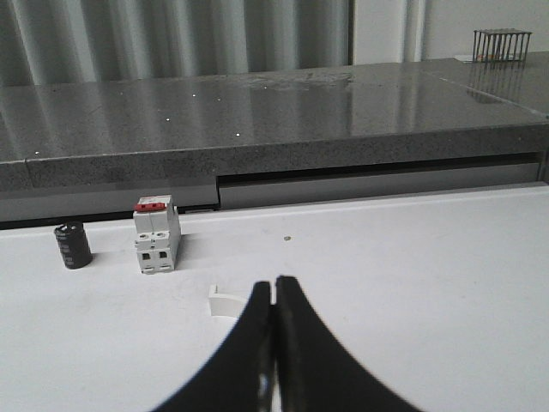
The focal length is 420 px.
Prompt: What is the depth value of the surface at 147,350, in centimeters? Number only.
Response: 36.4

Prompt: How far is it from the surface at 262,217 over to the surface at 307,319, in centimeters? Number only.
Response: 48.1

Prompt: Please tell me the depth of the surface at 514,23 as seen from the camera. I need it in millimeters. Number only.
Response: 1102

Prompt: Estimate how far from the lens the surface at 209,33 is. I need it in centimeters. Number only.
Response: 102.7

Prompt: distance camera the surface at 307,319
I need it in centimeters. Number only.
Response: 8.9

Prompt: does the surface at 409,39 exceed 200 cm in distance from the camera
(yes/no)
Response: No.

